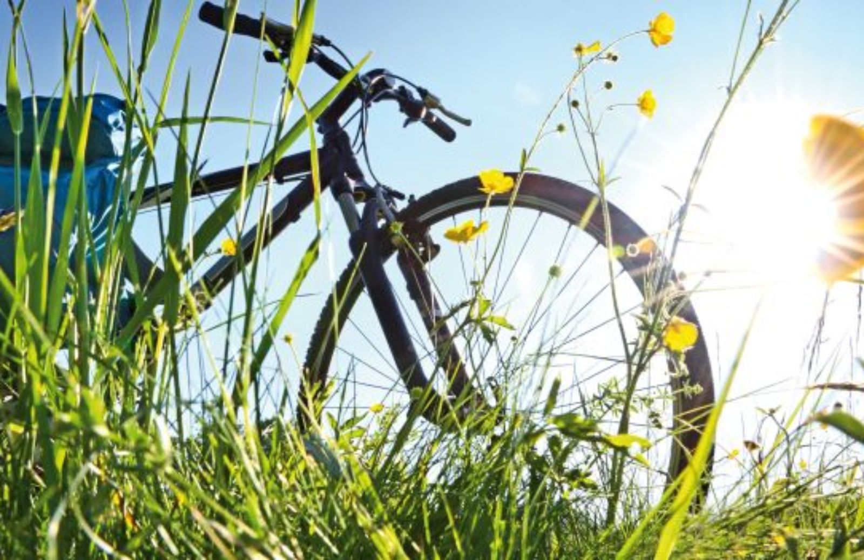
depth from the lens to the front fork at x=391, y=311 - 2.2 meters.
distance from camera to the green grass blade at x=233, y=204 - 1.2 meters.
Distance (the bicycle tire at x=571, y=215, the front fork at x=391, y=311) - 0.3 meters.
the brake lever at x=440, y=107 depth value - 2.7 meters.
